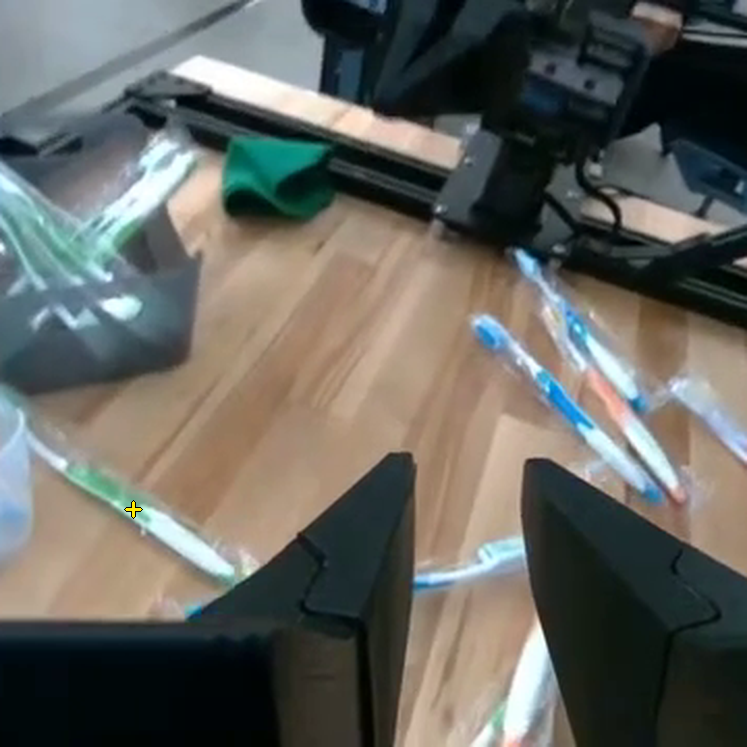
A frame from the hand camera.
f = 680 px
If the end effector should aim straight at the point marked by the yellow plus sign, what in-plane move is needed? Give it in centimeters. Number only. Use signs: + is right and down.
-15.1, +12.7

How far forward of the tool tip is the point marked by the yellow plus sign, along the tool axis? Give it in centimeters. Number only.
20.7

